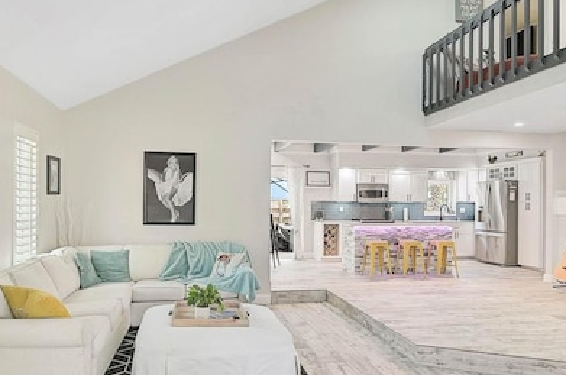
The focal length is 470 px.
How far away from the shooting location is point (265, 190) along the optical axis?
250 inches

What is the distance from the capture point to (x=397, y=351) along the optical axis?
4.36 m

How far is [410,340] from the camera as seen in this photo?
13.7 ft

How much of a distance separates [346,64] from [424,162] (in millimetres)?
4814

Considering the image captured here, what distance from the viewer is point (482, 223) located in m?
10.3

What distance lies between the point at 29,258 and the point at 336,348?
3154 millimetres

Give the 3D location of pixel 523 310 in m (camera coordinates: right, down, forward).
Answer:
(2.77, 1.43, 5.47)

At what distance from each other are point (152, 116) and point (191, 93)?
1.95 ft

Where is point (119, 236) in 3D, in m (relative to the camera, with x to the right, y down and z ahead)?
(-2.13, 0.64, 6.05)

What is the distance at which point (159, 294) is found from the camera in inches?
200

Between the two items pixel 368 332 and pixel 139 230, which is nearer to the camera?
pixel 368 332

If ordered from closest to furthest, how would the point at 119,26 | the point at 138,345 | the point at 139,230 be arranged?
1. the point at 138,345
2. the point at 119,26
3. the point at 139,230

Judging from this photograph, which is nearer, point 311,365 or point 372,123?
point 311,365

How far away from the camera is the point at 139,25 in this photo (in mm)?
4284

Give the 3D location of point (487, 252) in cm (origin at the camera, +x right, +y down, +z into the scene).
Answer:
(421, 136, 981)

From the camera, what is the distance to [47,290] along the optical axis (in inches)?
155

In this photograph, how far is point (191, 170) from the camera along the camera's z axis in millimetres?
6193

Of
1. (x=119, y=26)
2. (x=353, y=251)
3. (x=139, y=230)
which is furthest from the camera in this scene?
(x=353, y=251)

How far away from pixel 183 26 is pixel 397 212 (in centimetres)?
729

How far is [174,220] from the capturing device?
20.2 feet

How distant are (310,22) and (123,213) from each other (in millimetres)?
3606

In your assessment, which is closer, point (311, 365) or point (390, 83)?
point (311, 365)

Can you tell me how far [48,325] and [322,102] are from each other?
4661 millimetres
